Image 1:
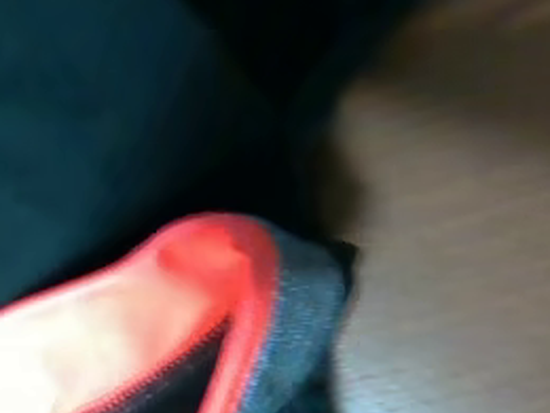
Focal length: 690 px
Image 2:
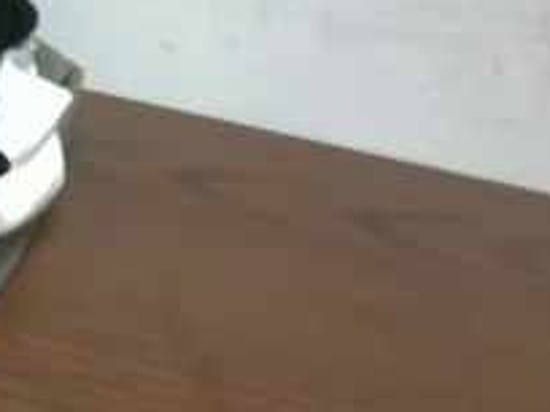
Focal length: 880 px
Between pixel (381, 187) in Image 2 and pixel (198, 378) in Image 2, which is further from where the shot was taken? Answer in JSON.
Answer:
{"estimate": "pixel (381, 187) in Image 2"}
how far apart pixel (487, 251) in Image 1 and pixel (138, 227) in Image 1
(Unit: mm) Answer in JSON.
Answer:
{"estimate_mm": 106}
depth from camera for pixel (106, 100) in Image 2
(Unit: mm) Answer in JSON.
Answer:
{"estimate_mm": 595}
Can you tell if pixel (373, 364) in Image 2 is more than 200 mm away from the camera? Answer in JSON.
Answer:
{"estimate": true}
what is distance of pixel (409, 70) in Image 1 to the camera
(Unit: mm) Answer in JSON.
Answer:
{"estimate_mm": 221}
